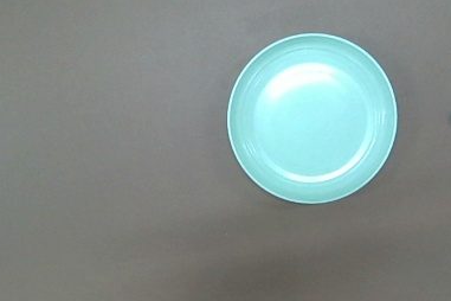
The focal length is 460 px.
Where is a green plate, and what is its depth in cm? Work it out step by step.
Location: (313, 119)
Endpoints: (226, 119), (398, 119)
Size in the image = 398 - 226 = 172 px
Real size ≈ 19.9 cm
Distance = focal length * real size / size in the image = 460 * 19.9 / 172 = 53.2 cm
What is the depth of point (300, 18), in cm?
54.1
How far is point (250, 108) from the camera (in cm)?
54.3
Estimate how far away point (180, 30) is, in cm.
54.4
